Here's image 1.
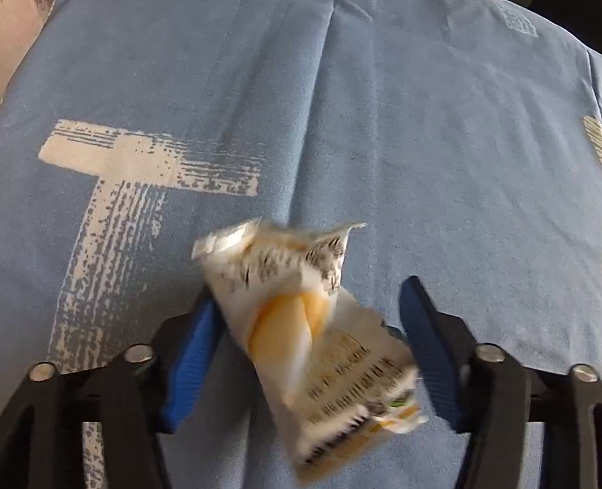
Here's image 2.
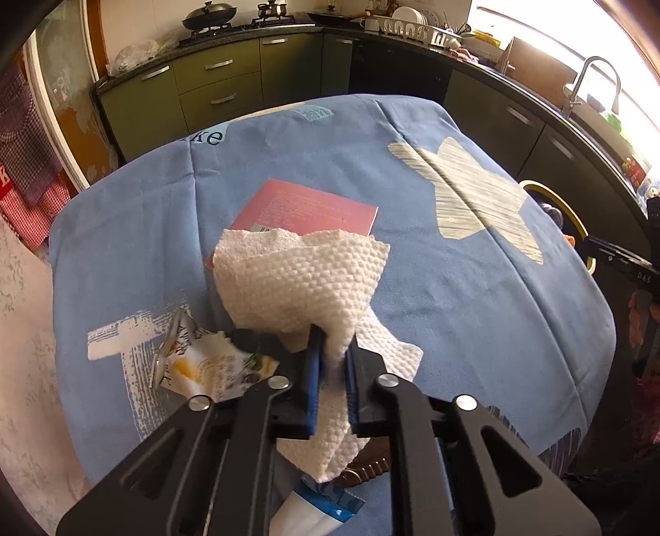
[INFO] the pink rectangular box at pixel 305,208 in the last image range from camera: 6 inches.
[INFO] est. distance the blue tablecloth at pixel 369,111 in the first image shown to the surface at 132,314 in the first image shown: 6 inches.
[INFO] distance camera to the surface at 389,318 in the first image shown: 5 inches.
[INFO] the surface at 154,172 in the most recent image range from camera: 9 inches.
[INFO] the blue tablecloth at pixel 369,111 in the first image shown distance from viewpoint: 7 inches.
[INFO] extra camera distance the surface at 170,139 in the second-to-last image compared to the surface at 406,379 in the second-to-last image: 2 inches.
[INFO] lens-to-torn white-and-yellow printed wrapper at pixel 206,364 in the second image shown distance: 4 inches.
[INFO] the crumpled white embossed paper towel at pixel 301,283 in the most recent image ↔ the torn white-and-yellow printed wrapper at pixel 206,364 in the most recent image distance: 3 inches.
